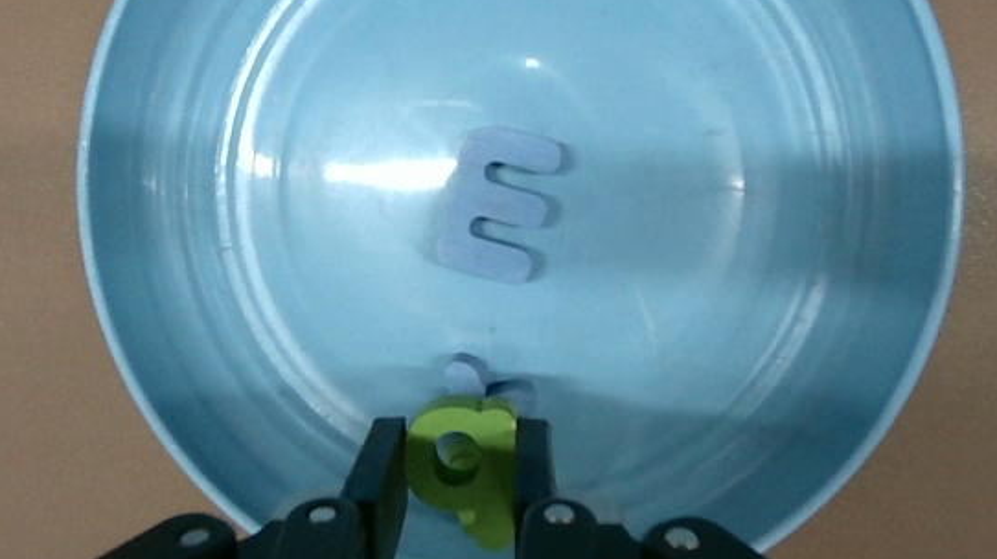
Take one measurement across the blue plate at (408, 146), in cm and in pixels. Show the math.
Physical size ≈ 19.6 cm
Edge pixels: (82, 133), (961, 168)
Size in the image = sqrt((961 - 82)^2 + (168 - 133)^2) = 880 px
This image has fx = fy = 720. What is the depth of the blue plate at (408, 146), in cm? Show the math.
Distance from the camera = focal length * physical size / size in the image = 720 * 19.6 / 880 = 16.0 cm
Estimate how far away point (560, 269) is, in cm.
18.0
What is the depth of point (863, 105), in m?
0.16
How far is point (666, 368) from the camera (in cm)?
17.8
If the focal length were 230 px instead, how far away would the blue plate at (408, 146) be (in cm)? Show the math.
Distance from the camera = focal length * physical size / size in the image = 230 * 19.6 / 880 = 5.1 cm
